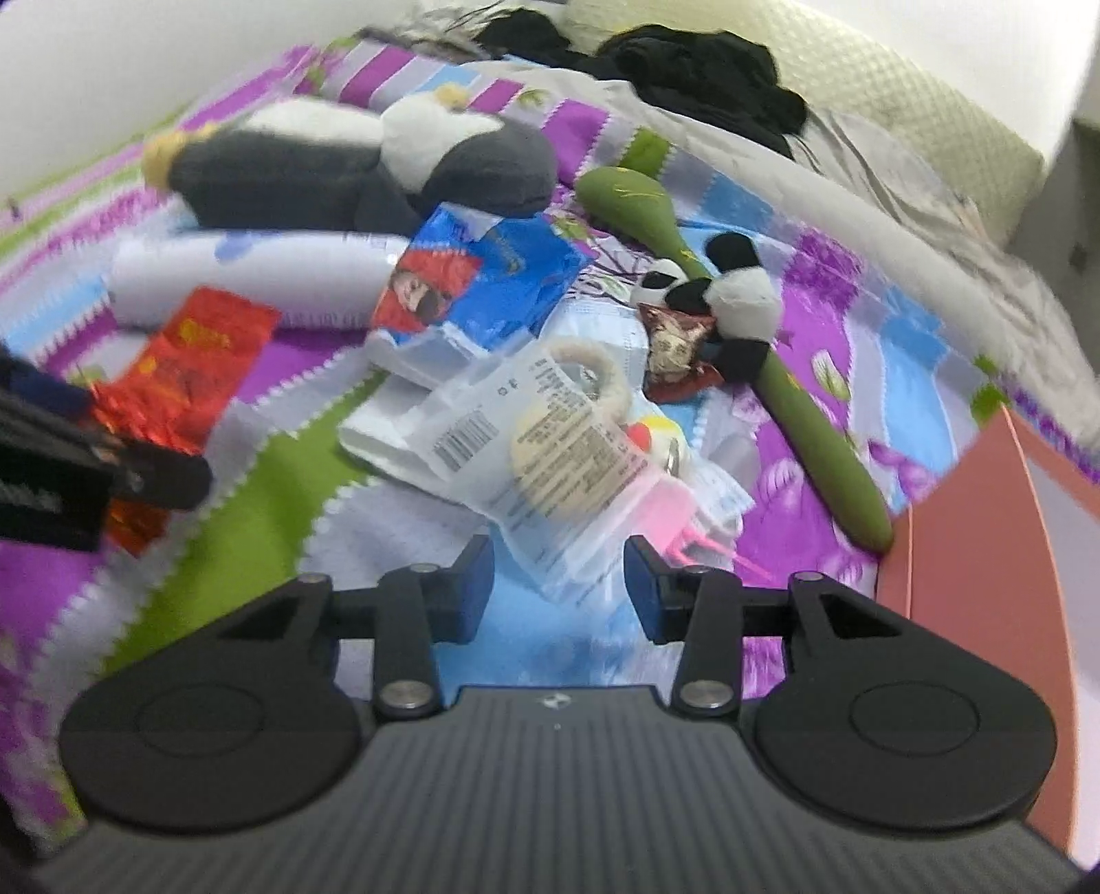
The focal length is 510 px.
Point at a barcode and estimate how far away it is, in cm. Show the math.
Position in the image: (456, 448)
Edge pixels: (442, 460), (487, 420)
Span in the image = √((487 − 442)² + (460 − 420)²) = 60 px
Real span ≈ 2.5 cm
Distance = focal length × real span / span in the image = 510 × 2.5 / 60 = 21.2 cm
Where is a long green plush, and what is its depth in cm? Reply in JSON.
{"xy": [624, 200], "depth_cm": 45.3}
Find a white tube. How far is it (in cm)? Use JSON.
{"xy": [326, 280], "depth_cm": 26.7}
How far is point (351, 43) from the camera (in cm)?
58.7
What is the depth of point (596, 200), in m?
0.47
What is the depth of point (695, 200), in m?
0.52
